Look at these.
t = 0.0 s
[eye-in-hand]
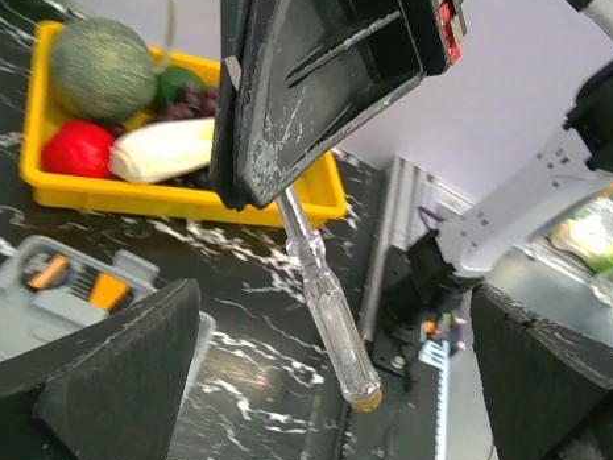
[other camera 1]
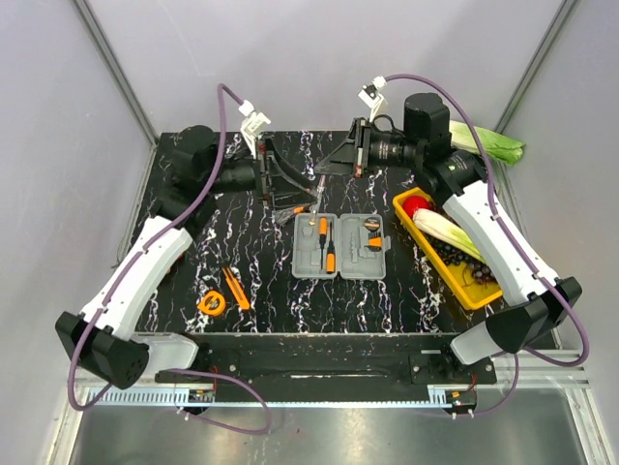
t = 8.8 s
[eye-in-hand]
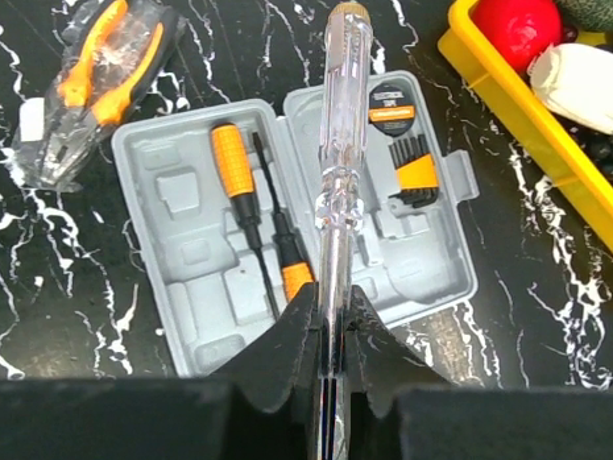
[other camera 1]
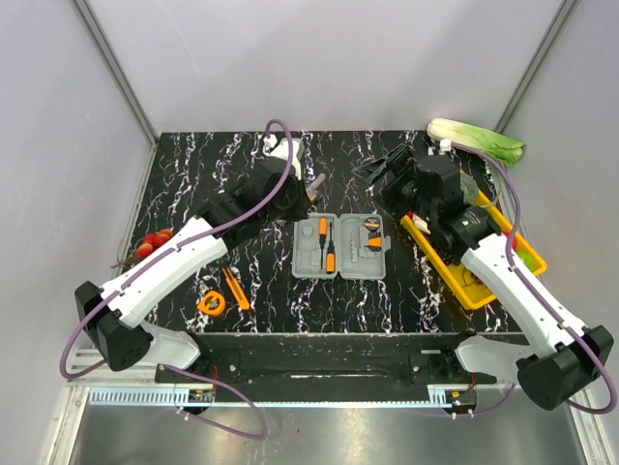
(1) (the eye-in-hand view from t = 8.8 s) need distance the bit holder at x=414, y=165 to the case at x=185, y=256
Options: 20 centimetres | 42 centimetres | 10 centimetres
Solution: 20 centimetres
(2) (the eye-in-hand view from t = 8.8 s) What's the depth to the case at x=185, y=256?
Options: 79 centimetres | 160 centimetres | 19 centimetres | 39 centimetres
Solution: 39 centimetres
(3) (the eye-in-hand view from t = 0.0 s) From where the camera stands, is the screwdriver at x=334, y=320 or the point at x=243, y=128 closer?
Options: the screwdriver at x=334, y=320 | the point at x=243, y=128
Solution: the point at x=243, y=128
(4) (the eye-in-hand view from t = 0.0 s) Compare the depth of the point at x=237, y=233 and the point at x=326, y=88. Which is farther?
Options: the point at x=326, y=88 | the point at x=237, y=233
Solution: the point at x=237, y=233
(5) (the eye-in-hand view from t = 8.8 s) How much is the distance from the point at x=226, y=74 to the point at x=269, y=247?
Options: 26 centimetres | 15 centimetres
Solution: 15 centimetres
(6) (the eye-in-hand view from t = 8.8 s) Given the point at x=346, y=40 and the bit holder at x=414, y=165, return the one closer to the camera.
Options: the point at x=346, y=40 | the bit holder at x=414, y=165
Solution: the point at x=346, y=40
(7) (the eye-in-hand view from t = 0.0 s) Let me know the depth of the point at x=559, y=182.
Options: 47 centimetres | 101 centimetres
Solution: 47 centimetres
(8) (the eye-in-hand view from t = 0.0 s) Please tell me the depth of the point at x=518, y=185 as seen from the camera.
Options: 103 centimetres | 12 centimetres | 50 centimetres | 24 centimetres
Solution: 50 centimetres
